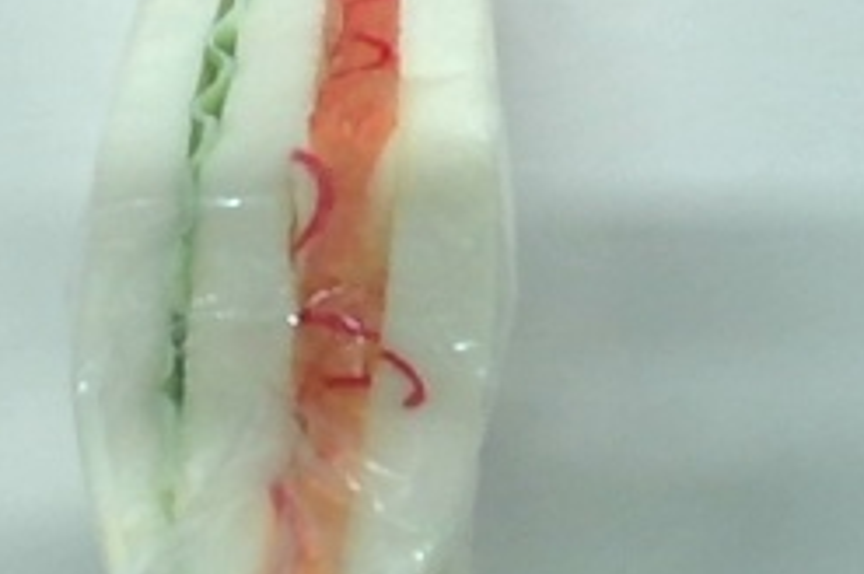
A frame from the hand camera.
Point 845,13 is 0 millimetres above the work surface.
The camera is 283 millimetres above the work surface.
